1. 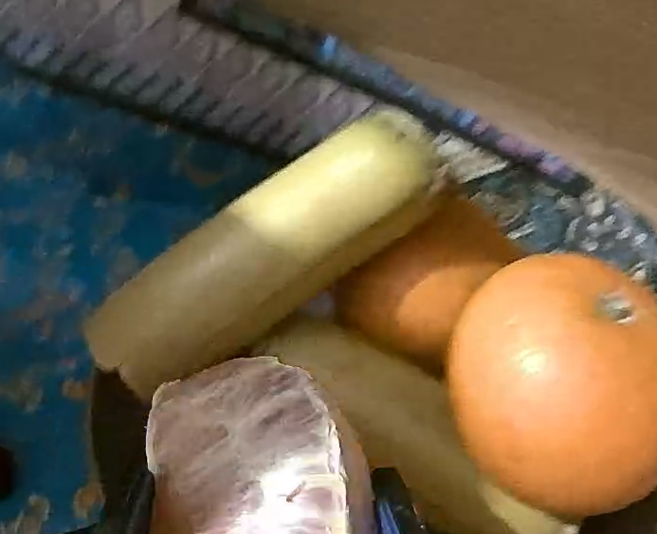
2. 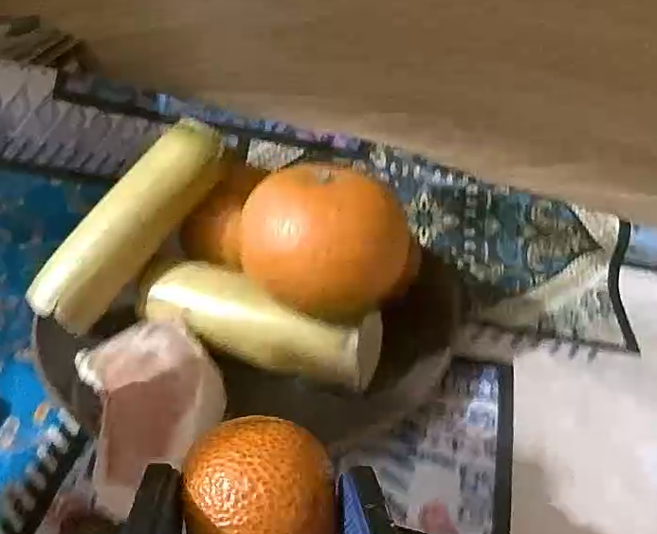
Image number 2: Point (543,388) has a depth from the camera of 247 mm.
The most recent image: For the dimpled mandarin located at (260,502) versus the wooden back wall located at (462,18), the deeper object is the wooden back wall.
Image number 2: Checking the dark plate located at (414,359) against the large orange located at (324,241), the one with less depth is the large orange.
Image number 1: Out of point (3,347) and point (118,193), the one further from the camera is point (118,193).
